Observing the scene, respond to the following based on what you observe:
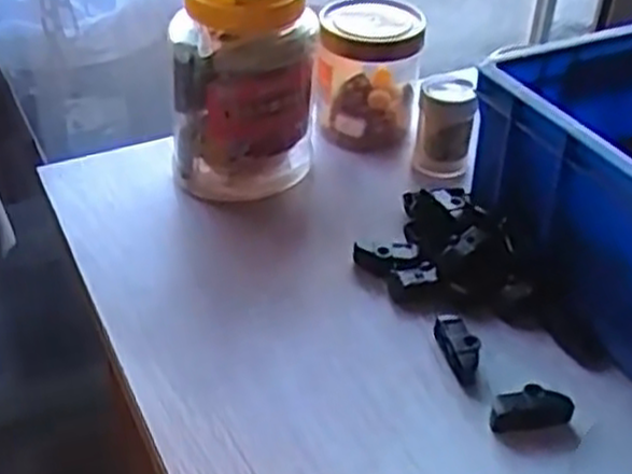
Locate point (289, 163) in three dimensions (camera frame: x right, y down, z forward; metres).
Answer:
(-0.022, -0.059, 0.660)

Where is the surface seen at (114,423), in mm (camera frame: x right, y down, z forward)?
(-335, 311, 1371)

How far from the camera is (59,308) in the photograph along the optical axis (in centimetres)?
126.8

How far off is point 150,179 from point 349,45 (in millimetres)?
193

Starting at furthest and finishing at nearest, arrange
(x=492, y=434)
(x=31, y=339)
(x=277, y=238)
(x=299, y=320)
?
(x=31, y=339)
(x=277, y=238)
(x=299, y=320)
(x=492, y=434)

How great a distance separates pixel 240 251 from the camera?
61.3cm

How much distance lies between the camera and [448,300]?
567mm

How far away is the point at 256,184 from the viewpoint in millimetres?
657

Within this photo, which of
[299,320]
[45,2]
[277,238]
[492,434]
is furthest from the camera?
[45,2]

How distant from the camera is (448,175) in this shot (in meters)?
0.693

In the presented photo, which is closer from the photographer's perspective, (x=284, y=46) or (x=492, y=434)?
(x=492, y=434)

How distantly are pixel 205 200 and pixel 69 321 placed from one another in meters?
0.717

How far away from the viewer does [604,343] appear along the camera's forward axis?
537 mm

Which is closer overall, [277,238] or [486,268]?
[486,268]

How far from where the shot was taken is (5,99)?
2.278 ft

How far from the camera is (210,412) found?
0.485 m

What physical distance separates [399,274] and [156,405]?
18.9 centimetres

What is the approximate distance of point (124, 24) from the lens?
110.8cm

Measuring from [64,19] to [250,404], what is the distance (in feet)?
2.261

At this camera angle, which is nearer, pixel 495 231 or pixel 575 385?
pixel 575 385

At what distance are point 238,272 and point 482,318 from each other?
17.1cm

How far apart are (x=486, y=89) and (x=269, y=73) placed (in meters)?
0.151

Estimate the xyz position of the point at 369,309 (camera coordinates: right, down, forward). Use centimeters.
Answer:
(3.7, 5.0, 57.8)
